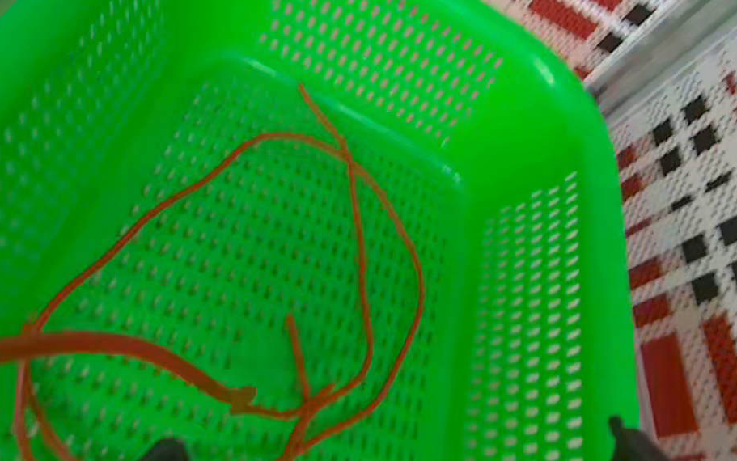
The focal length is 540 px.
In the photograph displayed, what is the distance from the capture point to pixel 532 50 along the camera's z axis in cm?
30.5

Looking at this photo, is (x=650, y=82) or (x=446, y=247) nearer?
(x=446, y=247)

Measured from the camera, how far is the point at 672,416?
1.346 ft

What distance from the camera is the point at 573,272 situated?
0.265 metres

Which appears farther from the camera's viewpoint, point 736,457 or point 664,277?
point 664,277

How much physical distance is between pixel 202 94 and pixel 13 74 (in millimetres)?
134

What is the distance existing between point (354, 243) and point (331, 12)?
12.4 centimetres

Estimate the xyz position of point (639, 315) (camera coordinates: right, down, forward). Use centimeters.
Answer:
(22.9, 6.5, 45.5)

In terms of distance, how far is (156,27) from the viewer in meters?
0.258

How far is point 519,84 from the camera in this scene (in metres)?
0.312

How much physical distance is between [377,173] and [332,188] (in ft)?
0.111

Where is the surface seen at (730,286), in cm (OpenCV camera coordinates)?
(26.4, 3.7, 38.7)

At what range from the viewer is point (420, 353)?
30.1 cm

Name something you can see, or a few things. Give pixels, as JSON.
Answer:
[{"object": "reddish-brown cable", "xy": [349, 234]}]

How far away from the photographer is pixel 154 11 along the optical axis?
252 mm

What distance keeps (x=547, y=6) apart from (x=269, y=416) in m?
0.399

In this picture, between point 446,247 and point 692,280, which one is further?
point 692,280

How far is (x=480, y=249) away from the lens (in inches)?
13.16
